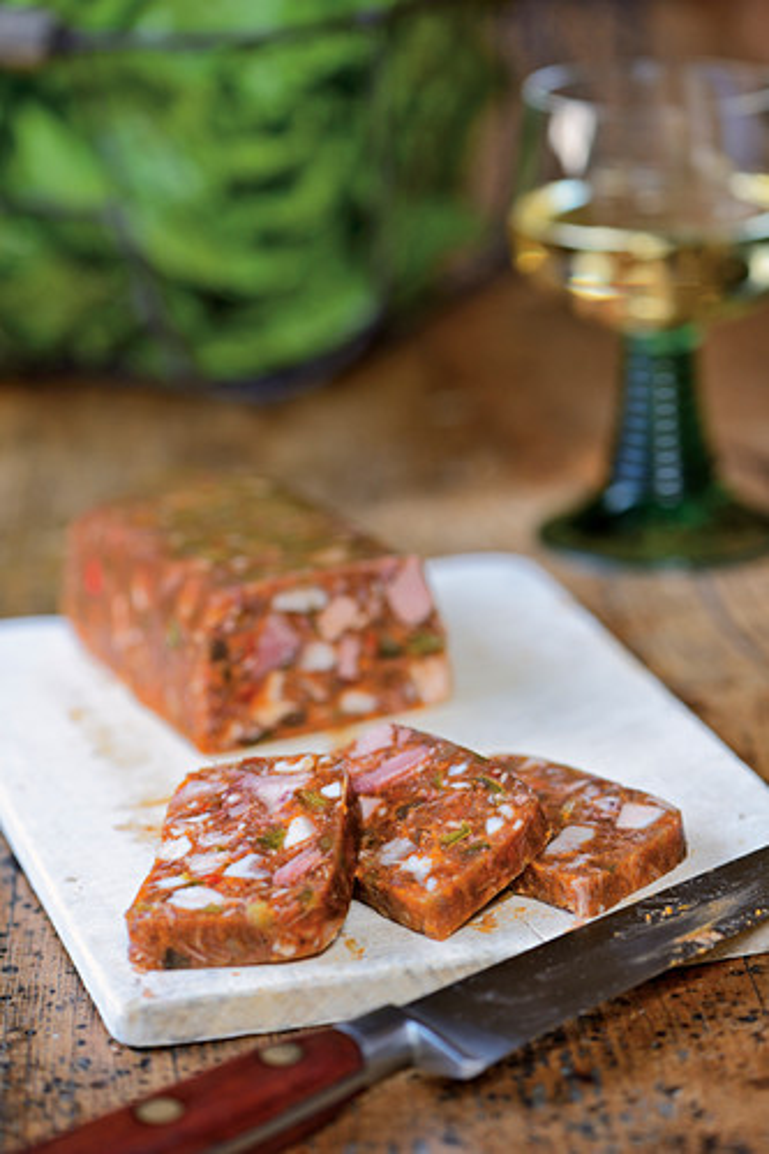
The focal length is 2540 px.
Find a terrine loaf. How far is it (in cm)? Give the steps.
Pixel: (252, 610)
Endpoints: (68, 564), (446, 661)
Apparent span = √((446 - 68)² + (661 - 564)²) = 390 px
Physical span ≈ 10.1 cm
Depth = focal length × physical span / apparent span = 2540 × 10.1 / 390 = 65.8 cm
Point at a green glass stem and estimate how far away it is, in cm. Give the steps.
Pixel: (659, 425)
Endpoints: (654, 506), (666, 333)
Apparent span = √((666 - 654)² + (506 - 333)²) = 173 px
Physical span ≈ 5.2 cm
Depth = focal length × physical span / apparent span = 2540 × 5.2 / 173 = 76.3 cm
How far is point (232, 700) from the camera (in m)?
0.642
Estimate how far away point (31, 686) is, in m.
0.683
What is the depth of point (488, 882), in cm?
56.1
